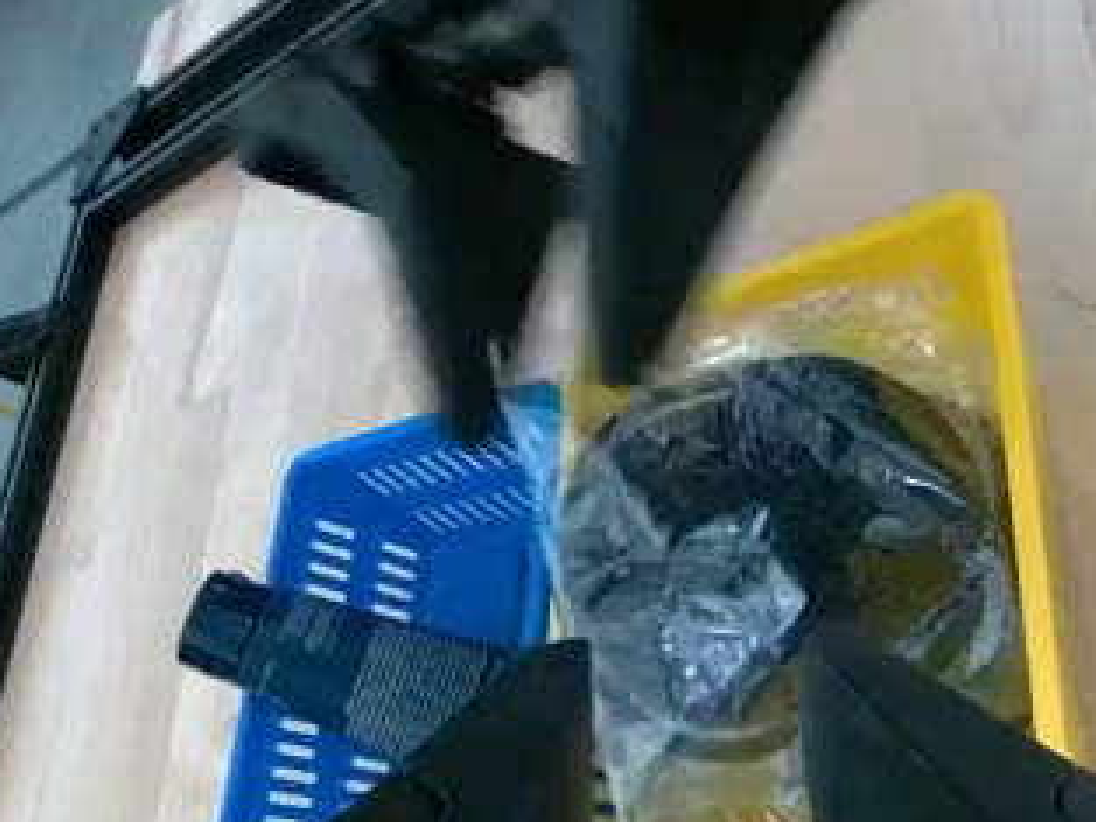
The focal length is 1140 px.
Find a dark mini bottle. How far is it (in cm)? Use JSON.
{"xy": [302, 648], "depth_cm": 31.0}
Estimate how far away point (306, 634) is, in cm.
31.1
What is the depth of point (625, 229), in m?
0.167
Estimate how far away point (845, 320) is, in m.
0.254
